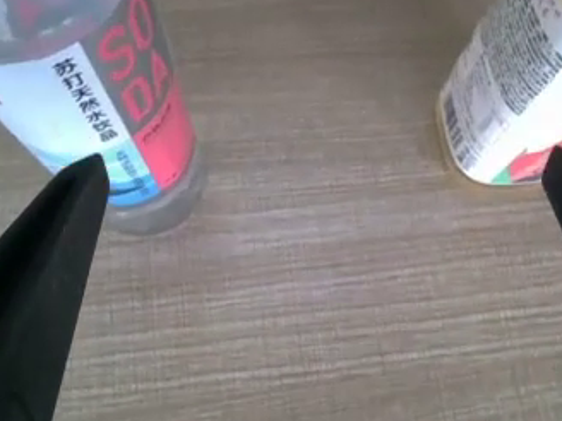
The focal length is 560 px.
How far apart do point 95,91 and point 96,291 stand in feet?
0.439

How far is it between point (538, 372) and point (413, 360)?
0.185 feet

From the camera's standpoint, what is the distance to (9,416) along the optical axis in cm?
7.4

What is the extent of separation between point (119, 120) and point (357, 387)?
0.510ft

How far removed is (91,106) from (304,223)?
5.53 inches

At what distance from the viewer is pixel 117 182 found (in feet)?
0.648

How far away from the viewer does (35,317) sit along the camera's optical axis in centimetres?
8.3

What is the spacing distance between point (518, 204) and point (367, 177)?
3.00 inches

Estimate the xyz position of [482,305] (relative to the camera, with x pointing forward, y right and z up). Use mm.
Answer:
(260, 93, -44)

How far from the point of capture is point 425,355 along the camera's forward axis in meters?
0.252

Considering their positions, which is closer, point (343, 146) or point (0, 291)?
point (0, 291)

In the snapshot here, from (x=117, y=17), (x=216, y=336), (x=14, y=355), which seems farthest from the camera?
(x=216, y=336)

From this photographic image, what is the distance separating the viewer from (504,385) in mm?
248

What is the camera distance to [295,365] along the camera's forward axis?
248 mm

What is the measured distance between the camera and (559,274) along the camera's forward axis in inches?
10.48

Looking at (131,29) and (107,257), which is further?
(107,257)

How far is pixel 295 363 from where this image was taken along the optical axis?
0.248m

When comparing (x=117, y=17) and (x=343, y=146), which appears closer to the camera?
(x=117, y=17)

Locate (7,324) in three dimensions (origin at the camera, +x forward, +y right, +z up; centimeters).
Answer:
(7.7, -3.8, -1.6)

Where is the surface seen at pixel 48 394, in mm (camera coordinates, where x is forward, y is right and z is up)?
(88, -36, -29)

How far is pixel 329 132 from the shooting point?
11.36 inches

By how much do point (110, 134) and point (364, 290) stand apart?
0.470 ft

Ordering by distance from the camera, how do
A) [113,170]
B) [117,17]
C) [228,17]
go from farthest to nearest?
[228,17]
[113,170]
[117,17]
